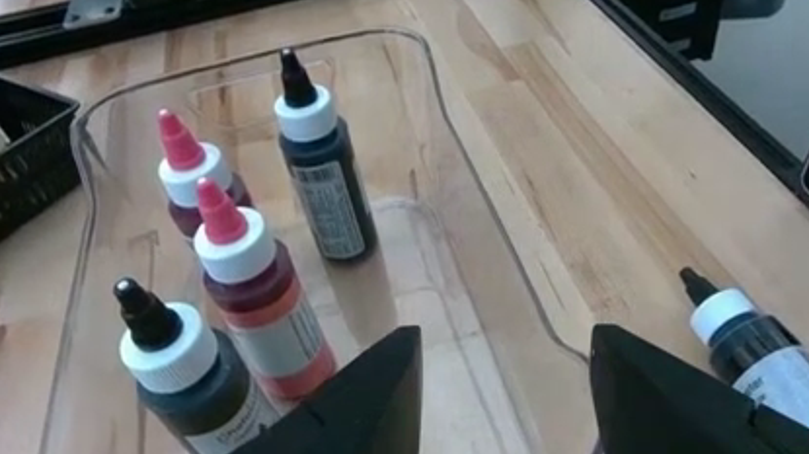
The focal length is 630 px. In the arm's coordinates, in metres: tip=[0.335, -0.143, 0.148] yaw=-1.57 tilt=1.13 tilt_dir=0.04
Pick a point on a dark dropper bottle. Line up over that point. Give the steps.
Dark dropper bottle: pixel (763, 361)
Spot straight below the gripper: below the picture
Gap right in the picture: about 0.101 m
Gap up in the picture: about 0.078 m
Picture right, in the arm's axes = (cos(yaw), sin(yaw)) = (cos(-1.57), sin(-1.57)) = (0.001, -1.000)
Picture up, in the arm's axes = (-sin(yaw), cos(yaw)) = (1.000, 0.001)
Move = gap right * picture right + gap up * picture up = 0.101 * (0.001, -1.000) + 0.078 * (1.000, 0.001) = (0.078, -0.101) m
Goal = tip + move = (0.335, -0.143) + (0.078, -0.101) = (0.413, -0.244) m
Length of the move = sqrt(0.078^2 + (-0.101)^2) = 0.128 m
Already lined up (within 0.02 m)? 0.128 >= 0.02, so no
